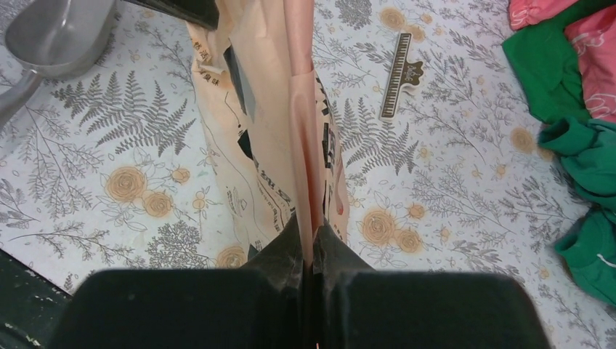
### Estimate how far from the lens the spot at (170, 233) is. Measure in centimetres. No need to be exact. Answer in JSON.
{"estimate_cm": 34}

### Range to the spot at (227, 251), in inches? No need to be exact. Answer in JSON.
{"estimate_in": 13}

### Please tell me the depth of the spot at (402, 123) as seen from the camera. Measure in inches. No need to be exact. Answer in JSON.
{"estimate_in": 17}

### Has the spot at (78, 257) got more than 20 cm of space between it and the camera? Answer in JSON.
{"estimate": true}

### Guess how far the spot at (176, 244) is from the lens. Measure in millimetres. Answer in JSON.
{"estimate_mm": 333}

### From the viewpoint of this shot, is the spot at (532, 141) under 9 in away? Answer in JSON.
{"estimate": false}

